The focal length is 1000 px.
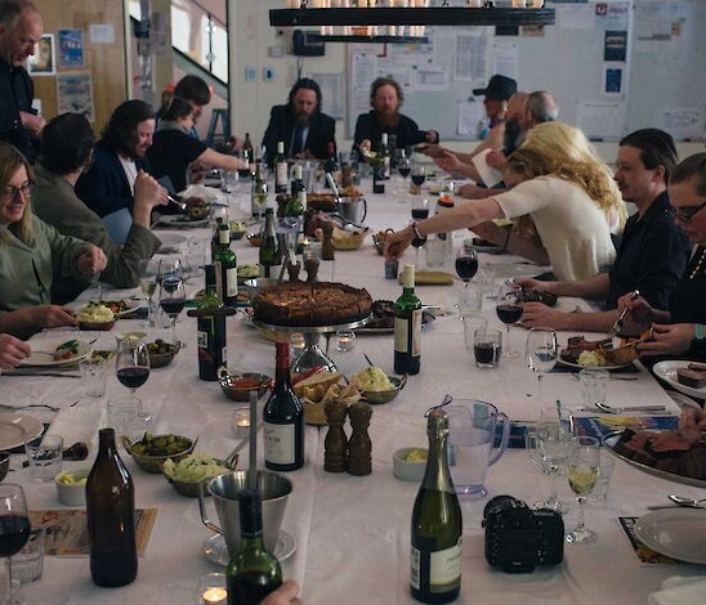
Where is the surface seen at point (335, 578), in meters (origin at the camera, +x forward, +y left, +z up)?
(1.52, 0.03, -0.42)

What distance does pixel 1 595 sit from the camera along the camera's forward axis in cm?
146

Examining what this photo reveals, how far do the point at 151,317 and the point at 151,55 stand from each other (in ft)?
21.0

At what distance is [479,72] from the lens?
797 cm

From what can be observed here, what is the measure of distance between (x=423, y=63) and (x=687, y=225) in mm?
5473

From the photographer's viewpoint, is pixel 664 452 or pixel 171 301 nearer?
pixel 664 452

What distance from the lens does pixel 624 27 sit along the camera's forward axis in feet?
25.5

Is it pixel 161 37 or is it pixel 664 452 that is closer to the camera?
pixel 664 452

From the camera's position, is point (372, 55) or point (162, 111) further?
point (372, 55)

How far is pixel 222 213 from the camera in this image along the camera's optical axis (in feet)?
15.0

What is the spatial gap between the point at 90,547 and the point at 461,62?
696 centimetres

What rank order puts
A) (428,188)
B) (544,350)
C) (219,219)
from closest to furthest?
1. (544,350)
2. (219,219)
3. (428,188)

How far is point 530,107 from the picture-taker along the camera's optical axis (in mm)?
5993

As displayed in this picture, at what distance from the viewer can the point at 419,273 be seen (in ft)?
11.6

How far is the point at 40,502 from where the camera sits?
175 cm

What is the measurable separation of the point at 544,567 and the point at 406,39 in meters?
4.13

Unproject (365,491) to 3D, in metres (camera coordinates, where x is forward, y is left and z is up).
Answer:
(1.83, -0.02, -0.34)

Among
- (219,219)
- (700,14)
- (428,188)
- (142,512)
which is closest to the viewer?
(142,512)

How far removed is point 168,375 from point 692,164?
60.2 inches

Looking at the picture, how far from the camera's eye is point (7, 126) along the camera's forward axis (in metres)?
4.99

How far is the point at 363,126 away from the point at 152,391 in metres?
5.26

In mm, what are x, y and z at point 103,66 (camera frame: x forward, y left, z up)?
(8075, 1998, 1895)

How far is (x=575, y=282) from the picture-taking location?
3.48 metres
